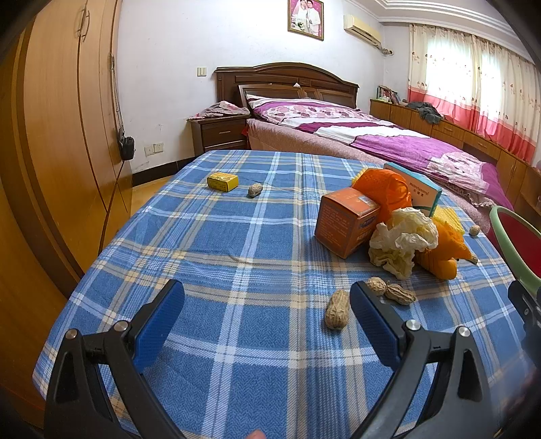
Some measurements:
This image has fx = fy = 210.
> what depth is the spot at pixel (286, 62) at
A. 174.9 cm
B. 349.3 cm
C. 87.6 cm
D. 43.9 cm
A. 174.9 cm
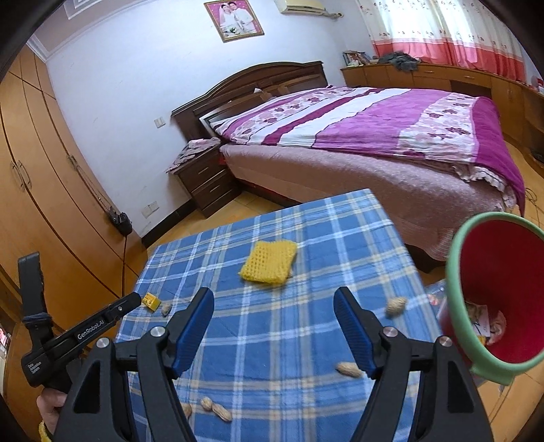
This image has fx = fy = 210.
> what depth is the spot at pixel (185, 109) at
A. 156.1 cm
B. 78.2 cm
A. 156.1 cm
